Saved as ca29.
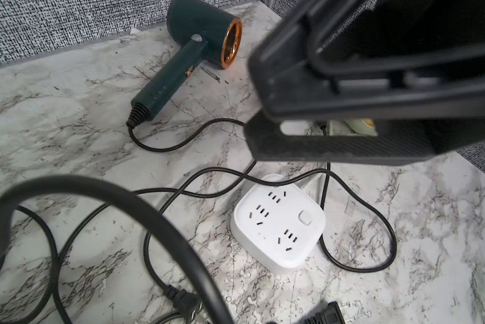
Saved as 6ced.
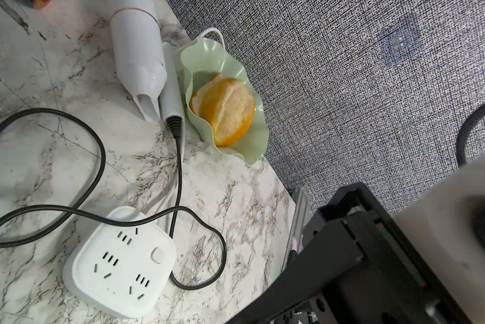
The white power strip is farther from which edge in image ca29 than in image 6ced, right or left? left
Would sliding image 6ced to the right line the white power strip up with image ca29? yes
